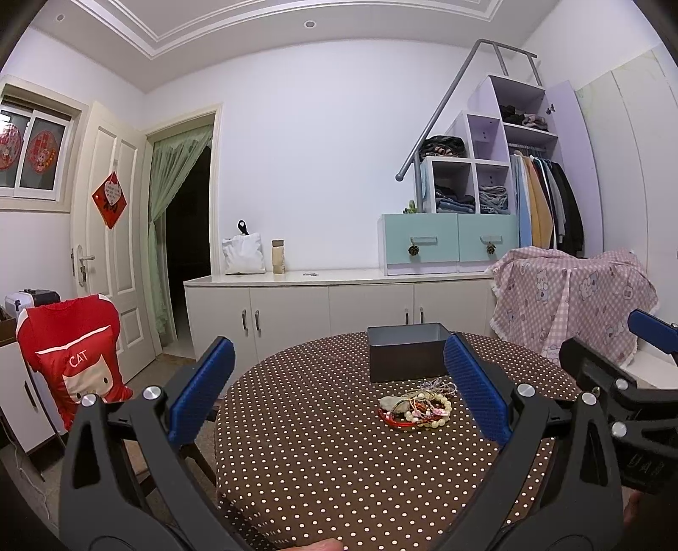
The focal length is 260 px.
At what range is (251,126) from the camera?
5.241ft

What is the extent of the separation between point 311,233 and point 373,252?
391 millimetres

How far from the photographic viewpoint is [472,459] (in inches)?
7.45

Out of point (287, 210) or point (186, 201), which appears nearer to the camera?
point (287, 210)

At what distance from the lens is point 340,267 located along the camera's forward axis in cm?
158.6

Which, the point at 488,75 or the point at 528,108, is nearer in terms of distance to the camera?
the point at 488,75

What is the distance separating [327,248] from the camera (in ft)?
5.201

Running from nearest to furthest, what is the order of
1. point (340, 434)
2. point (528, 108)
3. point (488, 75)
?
1. point (340, 434)
2. point (488, 75)
3. point (528, 108)

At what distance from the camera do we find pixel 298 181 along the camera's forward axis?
62.27 inches

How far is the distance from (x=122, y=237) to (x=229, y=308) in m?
1.236

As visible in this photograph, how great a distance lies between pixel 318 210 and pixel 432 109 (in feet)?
3.444

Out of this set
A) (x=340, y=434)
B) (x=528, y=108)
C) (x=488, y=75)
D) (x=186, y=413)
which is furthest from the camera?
(x=528, y=108)

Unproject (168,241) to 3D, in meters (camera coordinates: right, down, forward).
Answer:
(-1.646, -0.203, 2.119)

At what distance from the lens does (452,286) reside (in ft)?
3.595

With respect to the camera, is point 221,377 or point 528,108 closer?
point 221,377

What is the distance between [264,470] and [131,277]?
209.9cm

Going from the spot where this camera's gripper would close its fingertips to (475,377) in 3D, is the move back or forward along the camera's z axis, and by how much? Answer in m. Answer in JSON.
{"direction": "back", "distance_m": 0.052}

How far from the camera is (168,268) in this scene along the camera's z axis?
2.153 meters

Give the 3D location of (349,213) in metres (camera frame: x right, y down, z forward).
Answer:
(0.054, -0.294, 1.566)

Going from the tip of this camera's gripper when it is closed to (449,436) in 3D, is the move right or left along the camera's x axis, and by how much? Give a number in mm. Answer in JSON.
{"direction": "right", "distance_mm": 126}

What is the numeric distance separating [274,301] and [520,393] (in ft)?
3.804

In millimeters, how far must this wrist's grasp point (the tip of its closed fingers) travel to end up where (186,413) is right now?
85

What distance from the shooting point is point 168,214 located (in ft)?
6.826

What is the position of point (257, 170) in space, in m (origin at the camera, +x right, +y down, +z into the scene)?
(-0.547, -0.610, 1.603)

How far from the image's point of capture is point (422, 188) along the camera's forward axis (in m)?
1.233

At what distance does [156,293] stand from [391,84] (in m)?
2.544

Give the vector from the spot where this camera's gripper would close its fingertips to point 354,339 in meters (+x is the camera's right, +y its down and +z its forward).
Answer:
(0.033, 0.143, 0.458)
